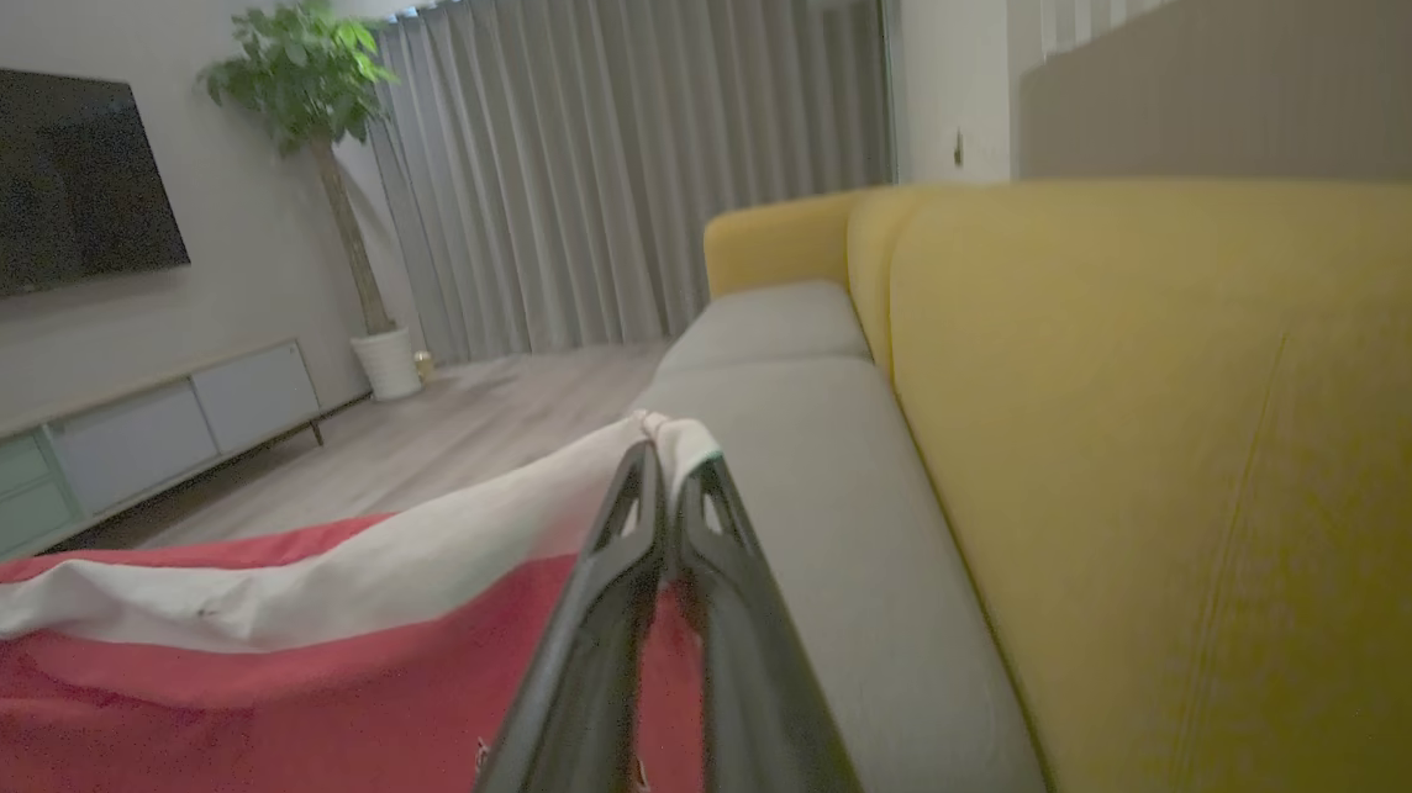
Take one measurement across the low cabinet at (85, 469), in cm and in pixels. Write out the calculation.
Actual size ≈ 35.1 cm
Edge pixels: (65, 411), (102, 518)
Size in pixels = √((102 - 65)² + (518 - 411)²) = 113 px
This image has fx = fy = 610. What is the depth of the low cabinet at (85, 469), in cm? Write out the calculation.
Distance from the camera = focal length × actual size / size in pixels = 610 × 35.1 / 113 = 189.5 cm
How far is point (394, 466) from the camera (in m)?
2.317
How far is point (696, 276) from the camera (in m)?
3.654
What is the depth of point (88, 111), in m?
2.165
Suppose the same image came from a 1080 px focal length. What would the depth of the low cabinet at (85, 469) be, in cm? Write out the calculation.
Distance from the camera = focal length × actual size / size in pixels = 1080 × 35.1 / 113 = 335.5 cm
